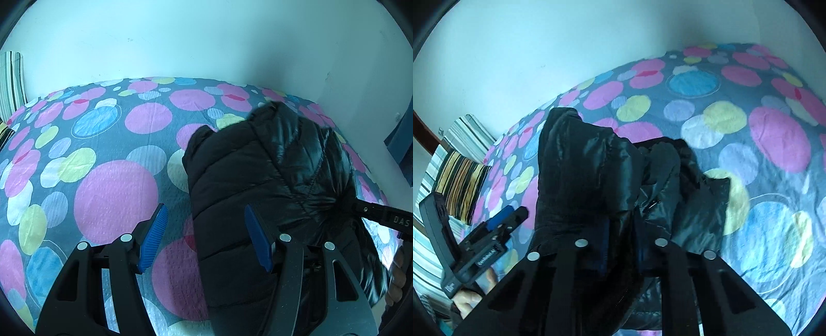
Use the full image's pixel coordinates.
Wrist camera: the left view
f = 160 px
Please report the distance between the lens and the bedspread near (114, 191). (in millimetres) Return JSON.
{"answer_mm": 243}
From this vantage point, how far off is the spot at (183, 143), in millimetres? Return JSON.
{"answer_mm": 353}
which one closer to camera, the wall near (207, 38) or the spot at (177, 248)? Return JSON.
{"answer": "spot at (177, 248)"}
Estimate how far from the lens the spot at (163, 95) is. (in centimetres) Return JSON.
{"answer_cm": 48.3}
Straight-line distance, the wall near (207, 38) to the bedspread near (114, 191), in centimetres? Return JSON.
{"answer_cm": 66.7}
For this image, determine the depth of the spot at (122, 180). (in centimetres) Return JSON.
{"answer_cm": 26.1}
